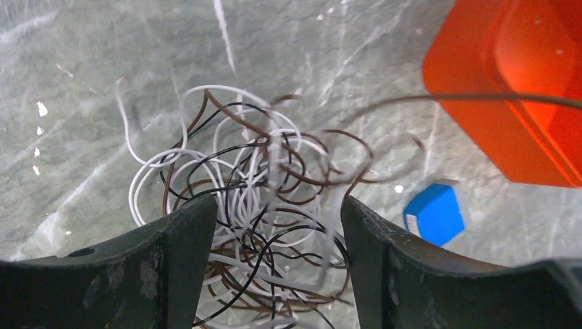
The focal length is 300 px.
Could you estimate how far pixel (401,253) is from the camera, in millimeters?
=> About 78mm.
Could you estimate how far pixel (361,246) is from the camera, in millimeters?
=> About 108mm.
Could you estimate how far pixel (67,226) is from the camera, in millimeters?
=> About 154mm.
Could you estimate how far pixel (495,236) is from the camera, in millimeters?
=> About 299mm.
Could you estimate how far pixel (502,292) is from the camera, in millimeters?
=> About 42mm.
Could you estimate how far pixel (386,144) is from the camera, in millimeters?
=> About 235mm.
